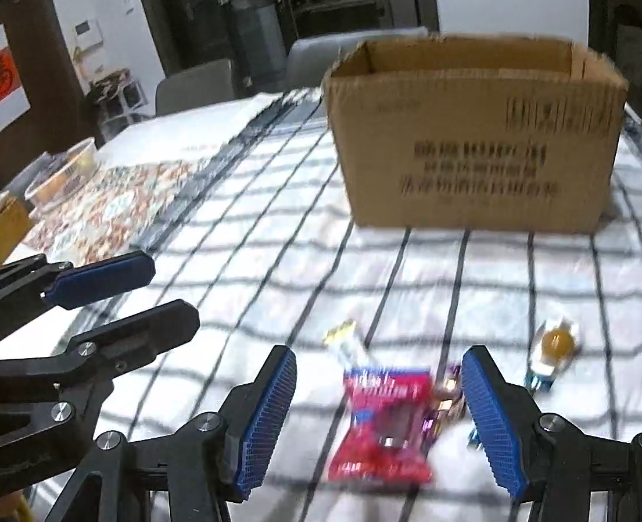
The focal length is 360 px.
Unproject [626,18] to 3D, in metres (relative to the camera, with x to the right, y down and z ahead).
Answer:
(2.597, -2.220, 1.732)

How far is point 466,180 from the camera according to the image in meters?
0.268

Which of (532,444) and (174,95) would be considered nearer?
(532,444)

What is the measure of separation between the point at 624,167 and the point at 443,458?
15.82 inches

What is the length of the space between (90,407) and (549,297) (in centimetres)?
28.9

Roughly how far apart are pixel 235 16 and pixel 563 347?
6.496 ft

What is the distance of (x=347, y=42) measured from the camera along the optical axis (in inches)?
28.16

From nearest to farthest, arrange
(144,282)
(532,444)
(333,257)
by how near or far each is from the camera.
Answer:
(532,444), (144,282), (333,257)

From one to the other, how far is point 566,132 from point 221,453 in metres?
0.275

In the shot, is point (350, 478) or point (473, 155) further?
point (473, 155)

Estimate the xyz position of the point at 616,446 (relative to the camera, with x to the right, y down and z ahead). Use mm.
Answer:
(72, 48, 58)

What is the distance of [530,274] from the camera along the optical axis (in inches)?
10.09

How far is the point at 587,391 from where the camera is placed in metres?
0.175

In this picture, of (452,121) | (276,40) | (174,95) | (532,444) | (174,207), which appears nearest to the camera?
(532,444)

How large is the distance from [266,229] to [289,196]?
0.205 feet

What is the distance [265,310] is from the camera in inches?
12.09

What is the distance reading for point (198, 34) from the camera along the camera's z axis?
5.466 feet

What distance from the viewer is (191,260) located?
392 millimetres

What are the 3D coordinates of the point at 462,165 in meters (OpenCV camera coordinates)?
(0.110, -0.075, 0.258)

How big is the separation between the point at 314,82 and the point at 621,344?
0.799m

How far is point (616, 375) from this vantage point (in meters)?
0.172

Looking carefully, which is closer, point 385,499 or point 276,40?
point 385,499

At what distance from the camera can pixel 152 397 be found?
0.271m
